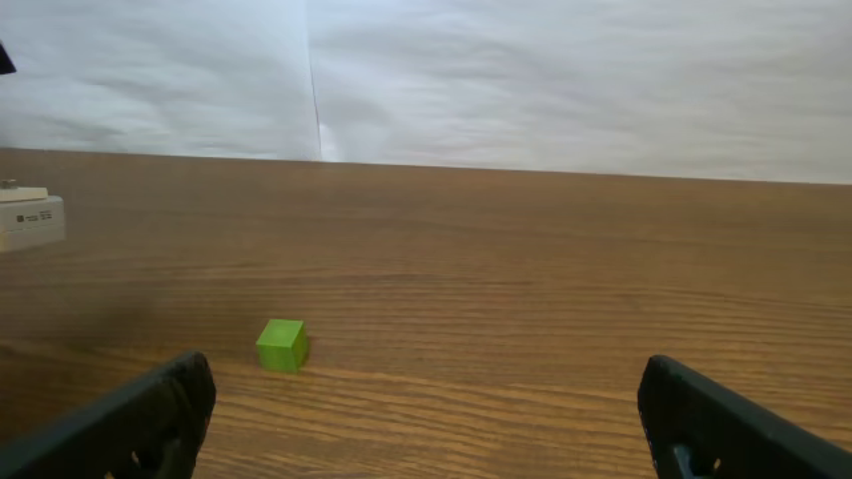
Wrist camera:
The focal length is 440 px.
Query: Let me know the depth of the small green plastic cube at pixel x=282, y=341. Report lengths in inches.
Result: 12.1
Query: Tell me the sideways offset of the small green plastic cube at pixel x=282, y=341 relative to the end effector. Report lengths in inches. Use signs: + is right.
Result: -4.4
